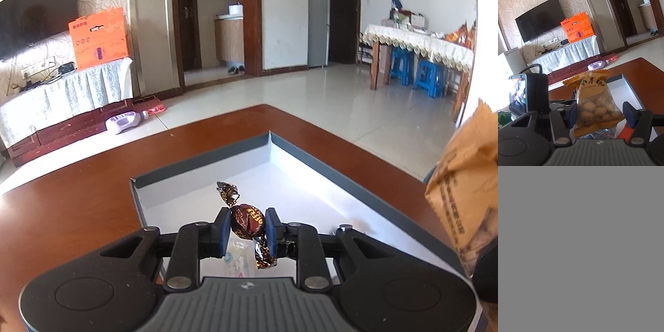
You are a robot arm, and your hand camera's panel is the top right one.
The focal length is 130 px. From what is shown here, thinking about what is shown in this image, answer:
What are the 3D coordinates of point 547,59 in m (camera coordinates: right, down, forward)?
(-0.595, -0.397, 2.136)

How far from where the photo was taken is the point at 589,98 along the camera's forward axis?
0.14 metres

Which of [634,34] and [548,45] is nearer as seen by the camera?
[548,45]

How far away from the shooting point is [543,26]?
7.342 ft

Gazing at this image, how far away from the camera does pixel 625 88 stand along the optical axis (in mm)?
370

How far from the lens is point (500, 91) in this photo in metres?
2.17

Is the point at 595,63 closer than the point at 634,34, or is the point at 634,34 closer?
the point at 595,63

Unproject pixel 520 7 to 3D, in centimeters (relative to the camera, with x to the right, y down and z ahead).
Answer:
(-135.6, -154.1, 212.6)

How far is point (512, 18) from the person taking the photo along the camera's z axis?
2.23 meters

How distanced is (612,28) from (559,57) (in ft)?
3.78

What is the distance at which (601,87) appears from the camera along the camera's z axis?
14.6 cm

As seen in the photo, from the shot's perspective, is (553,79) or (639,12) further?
(639,12)

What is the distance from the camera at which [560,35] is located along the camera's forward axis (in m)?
2.38

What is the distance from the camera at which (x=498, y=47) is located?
247.8 cm

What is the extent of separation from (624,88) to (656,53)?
172.8 cm

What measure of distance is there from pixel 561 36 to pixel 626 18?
215.7 cm

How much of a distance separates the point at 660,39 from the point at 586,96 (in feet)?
9.06

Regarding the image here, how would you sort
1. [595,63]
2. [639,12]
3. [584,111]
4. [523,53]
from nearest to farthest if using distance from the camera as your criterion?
[584,111] → [595,63] → [523,53] → [639,12]

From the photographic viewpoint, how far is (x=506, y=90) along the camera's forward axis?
2149 millimetres

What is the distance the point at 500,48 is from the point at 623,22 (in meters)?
3.39

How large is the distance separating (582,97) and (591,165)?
0.10m

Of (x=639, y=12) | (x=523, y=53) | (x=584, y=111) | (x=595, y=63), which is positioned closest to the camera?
(x=584, y=111)

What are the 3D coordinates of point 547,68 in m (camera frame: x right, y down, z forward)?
(-0.594, -0.244, 2.221)
